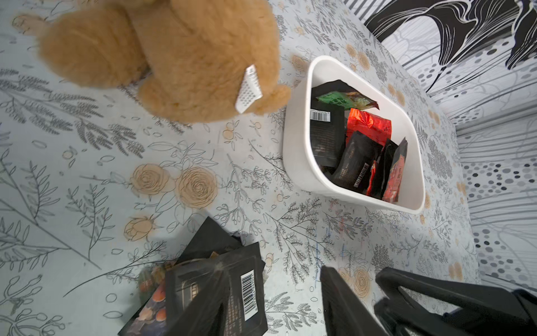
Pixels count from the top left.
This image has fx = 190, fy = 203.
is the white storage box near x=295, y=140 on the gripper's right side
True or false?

True.

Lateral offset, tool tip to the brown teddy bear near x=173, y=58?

0.064 m to the left.

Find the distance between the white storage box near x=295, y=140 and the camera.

Approx. 0.207 m.

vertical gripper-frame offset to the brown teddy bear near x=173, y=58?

0.093 m up.

